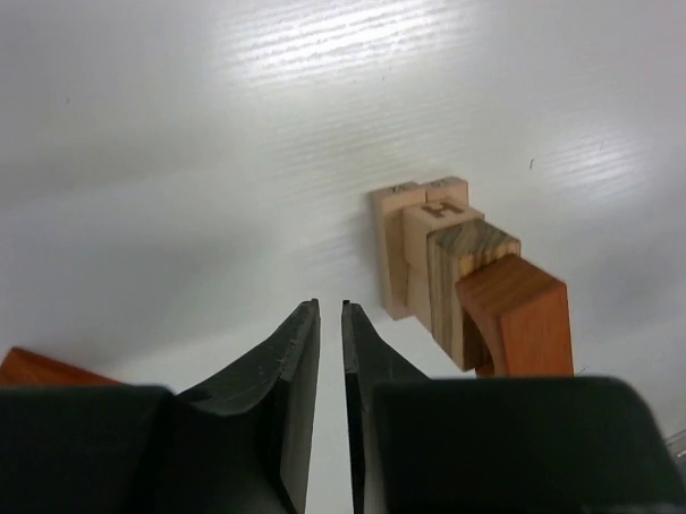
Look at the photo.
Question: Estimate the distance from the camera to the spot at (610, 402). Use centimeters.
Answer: The camera is 3.3cm from the spot at (610, 402).

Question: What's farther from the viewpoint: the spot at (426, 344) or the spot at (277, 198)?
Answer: The spot at (426, 344), by depth.

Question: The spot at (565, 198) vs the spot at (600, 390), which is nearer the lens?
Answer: I'd say the spot at (600, 390).

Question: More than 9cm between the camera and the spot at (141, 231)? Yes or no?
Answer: Yes.

